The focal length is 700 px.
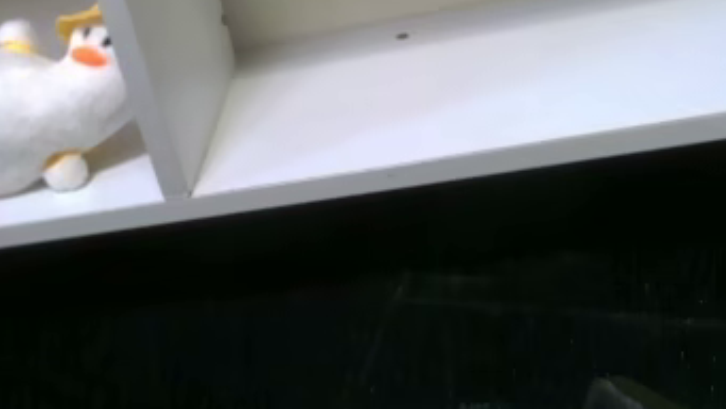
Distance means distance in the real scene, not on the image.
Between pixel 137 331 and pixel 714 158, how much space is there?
33.6 cm

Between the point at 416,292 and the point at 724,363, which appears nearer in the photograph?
the point at 724,363

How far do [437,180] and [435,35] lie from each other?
16.3 centimetres

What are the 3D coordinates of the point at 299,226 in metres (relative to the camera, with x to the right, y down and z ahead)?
(-0.040, 0.013, 0.430)

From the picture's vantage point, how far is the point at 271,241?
422 millimetres

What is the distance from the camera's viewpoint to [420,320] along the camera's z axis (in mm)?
353

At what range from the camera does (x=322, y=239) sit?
0.417 meters

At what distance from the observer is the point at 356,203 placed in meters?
0.388

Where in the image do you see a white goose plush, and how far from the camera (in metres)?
(24, 111), 0.318 metres

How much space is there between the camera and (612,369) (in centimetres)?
31.4

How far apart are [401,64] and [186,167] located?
15.5 centimetres

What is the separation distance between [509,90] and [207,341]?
0.200m

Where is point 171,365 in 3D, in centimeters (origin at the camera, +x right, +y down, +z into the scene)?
(-9.8, 8.2, 35.0)

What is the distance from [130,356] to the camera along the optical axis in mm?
359

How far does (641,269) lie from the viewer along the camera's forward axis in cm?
36.0

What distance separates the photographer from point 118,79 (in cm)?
32.6

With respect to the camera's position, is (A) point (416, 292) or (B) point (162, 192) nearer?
(B) point (162, 192)

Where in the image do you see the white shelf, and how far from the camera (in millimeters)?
(548, 71), 372 millimeters

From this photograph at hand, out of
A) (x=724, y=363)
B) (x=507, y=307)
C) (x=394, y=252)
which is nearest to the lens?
(x=724, y=363)
